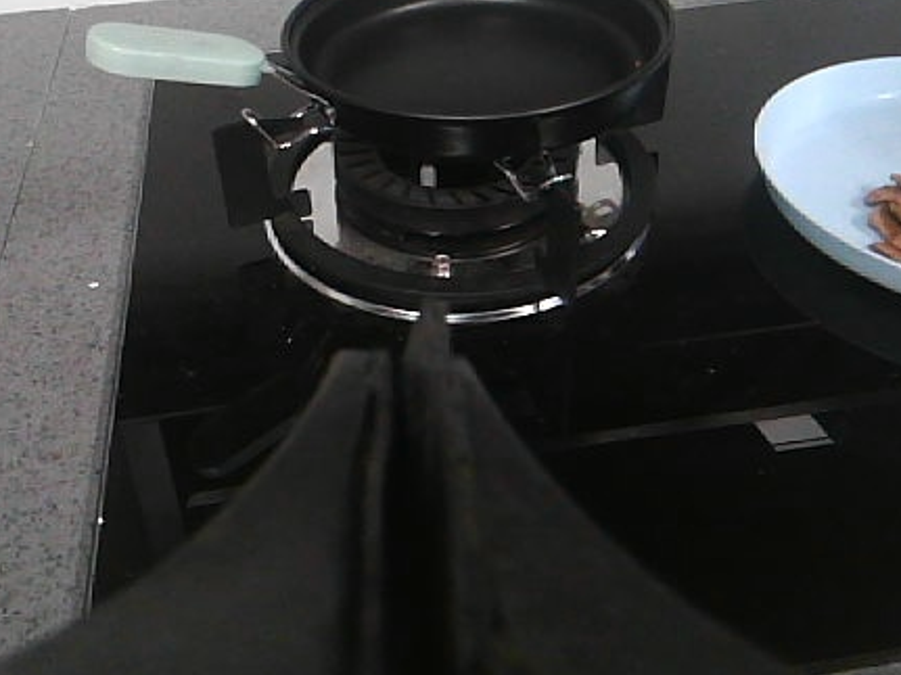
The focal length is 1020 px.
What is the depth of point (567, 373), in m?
0.39
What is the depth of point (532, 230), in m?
0.43
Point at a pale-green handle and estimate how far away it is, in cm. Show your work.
Position in the image: (170, 53)
Edge pixels: (84, 46), (265, 64)
Span in the image = √((265 − 84)² + (64 − 46)²) = 182 px
True span ≈ 6.5 cm
Depth = focal length × true span / span in the image = 1020 × 6.5 / 182 = 36.4 cm
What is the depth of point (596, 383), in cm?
38.2
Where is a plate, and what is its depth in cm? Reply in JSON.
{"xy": [849, 136], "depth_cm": 49.5}
